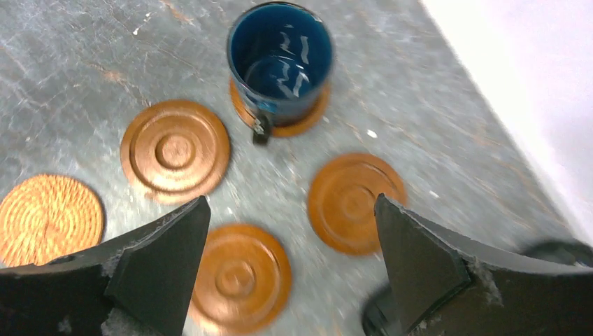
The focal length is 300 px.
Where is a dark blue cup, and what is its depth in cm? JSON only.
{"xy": [278, 42], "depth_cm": 29.5}
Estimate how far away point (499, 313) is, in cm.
6.0
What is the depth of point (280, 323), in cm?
30.5
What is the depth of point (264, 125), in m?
0.250
